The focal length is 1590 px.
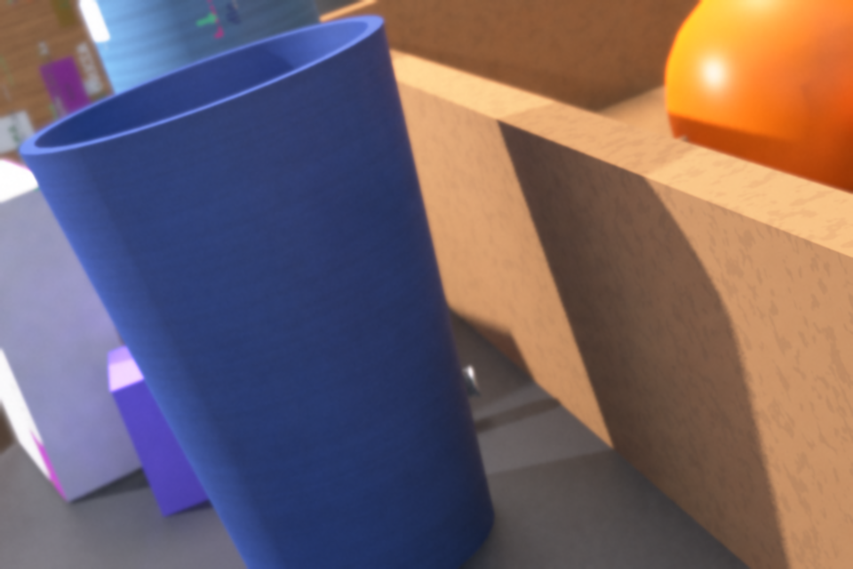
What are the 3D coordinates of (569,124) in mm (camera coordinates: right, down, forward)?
(27, -30, 302)

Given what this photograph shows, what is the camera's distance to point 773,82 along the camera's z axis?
1.263 ft

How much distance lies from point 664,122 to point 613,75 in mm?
57

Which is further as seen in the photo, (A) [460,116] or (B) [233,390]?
(A) [460,116]

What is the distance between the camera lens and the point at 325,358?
0.951 ft

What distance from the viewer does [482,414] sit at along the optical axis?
385 millimetres

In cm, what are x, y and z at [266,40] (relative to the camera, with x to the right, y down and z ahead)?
(-3.4, -5.2, 33.6)

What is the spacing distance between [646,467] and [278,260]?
0.09 meters

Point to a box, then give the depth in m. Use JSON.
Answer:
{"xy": [56, 348], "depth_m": 0.414}

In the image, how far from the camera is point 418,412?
303mm

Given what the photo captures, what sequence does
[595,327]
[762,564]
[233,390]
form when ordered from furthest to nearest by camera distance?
1. [595,327]
2. [233,390]
3. [762,564]

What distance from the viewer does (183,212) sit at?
277mm

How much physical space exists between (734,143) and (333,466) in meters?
0.15

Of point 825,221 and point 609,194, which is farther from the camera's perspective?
point 609,194

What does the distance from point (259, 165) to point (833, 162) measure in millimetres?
171

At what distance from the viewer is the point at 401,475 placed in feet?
0.99

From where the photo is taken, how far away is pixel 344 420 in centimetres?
29.5

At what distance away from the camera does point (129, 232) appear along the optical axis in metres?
0.28
